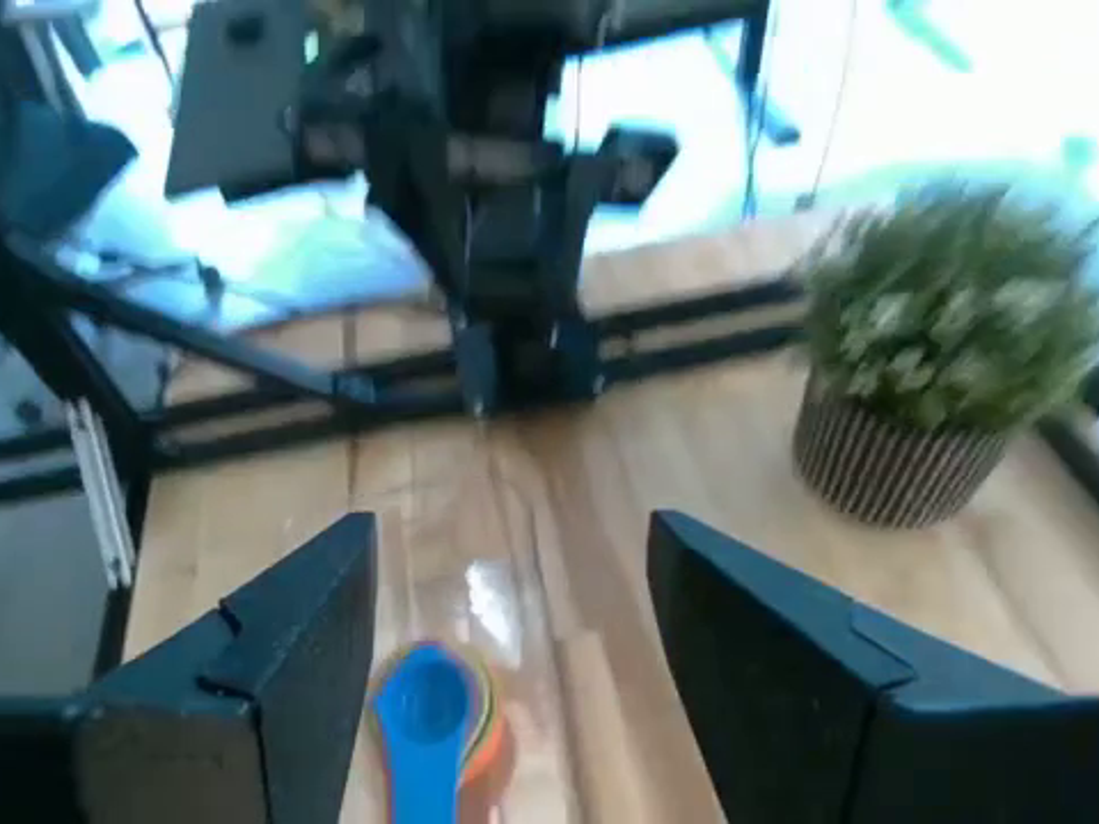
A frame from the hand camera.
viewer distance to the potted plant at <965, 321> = 394 millimeters
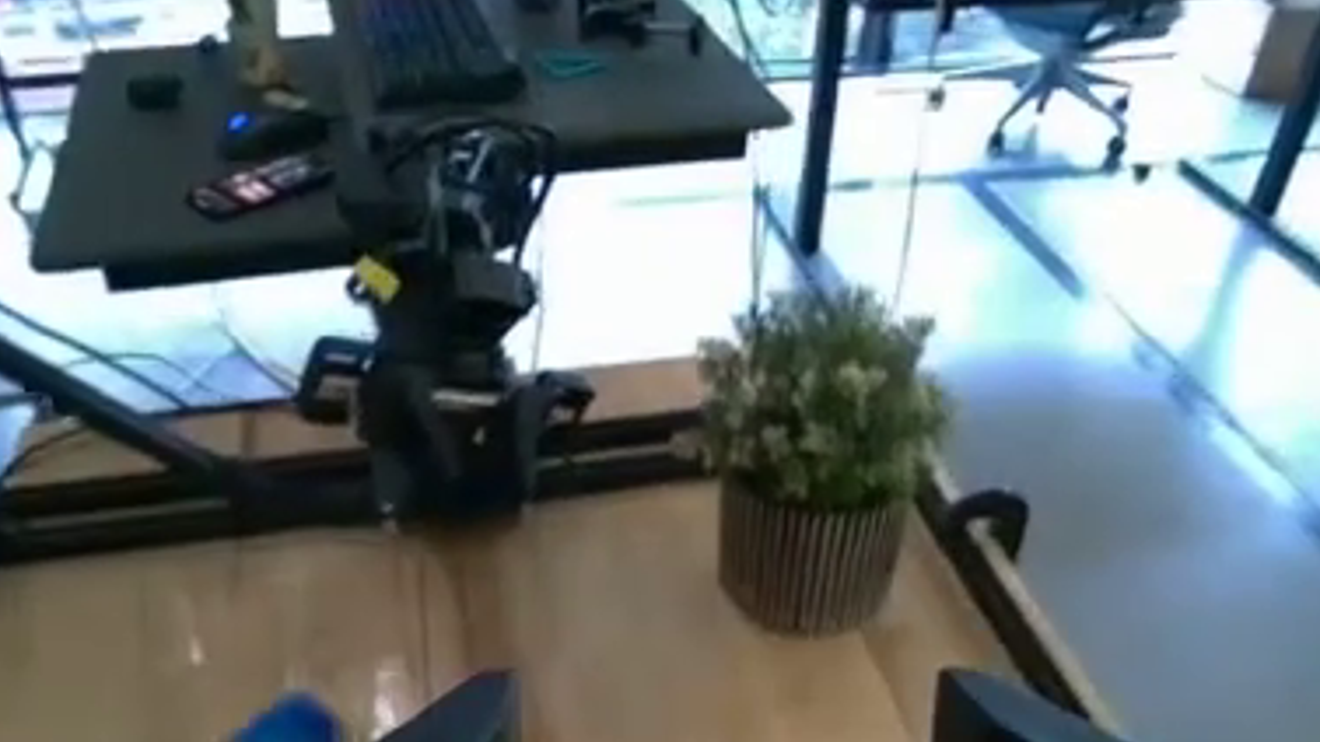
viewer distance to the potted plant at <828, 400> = 692 millimeters
